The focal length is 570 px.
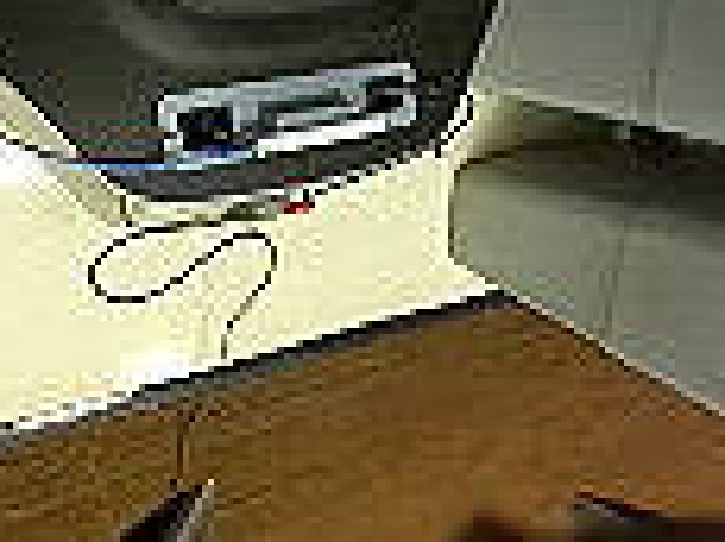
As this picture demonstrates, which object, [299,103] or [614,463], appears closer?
[299,103]

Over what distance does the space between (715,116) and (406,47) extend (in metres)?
0.40

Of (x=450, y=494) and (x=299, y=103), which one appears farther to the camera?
(x=450, y=494)

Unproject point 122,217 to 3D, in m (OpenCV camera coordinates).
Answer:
(-0.252, -0.057, 0.577)

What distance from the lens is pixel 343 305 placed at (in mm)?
1022

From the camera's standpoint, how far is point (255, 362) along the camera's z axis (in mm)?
963

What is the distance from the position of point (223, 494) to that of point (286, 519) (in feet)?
0.53

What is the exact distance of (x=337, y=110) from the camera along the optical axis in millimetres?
430

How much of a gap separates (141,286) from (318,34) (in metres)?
0.50

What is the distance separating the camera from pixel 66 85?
348 mm

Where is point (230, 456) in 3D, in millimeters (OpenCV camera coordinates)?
(-232, 325, 981)

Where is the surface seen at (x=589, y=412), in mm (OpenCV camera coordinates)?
(572, 362, 1541)

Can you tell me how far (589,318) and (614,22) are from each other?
40.8 cm

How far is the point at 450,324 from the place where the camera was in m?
1.17

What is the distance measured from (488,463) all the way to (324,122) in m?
1.15

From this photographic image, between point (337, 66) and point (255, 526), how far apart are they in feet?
2.94

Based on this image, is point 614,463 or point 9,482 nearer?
point 9,482

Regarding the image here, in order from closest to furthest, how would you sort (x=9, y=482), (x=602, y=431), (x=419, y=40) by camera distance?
(x=419, y=40), (x=9, y=482), (x=602, y=431)

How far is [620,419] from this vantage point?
1.65 metres

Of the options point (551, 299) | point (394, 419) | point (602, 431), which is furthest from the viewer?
point (602, 431)

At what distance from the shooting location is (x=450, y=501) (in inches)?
52.72

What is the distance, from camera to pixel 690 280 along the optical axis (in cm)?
75.4

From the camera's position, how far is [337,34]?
0.44 metres
